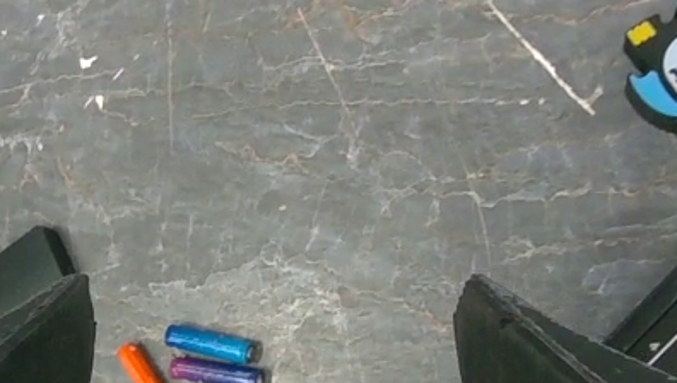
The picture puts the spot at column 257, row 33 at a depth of 36.3 cm.
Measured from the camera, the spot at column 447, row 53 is 33.3 cm away.
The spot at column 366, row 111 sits 33.8 cm from the camera.
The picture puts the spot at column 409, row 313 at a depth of 31.4 cm.
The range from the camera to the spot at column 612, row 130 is 30.6 cm.
